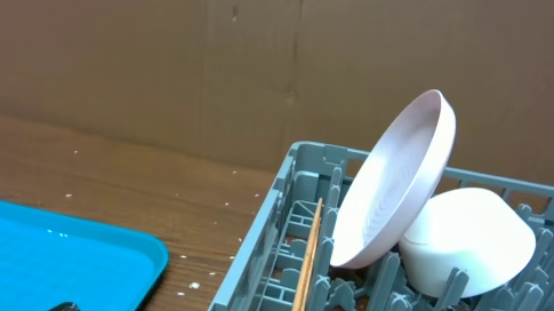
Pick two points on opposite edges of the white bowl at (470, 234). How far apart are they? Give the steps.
True span: about 10.8 cm
Edges: (420, 291), (506, 204)
Span in the image = sqrt((506 - 420)^2 + (291 - 204)^2) = 122 px
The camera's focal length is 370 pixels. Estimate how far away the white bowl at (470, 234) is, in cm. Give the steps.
Depth = focal length * true span / span in the image = 370 * 10.8 / 122 = 32.8 cm
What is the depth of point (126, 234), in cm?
42.1
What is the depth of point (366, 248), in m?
0.29
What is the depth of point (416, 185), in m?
0.26
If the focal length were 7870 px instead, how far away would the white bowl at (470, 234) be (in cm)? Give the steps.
Depth = focal length * true span / span in the image = 7870 * 10.8 / 122 = 696.7 cm
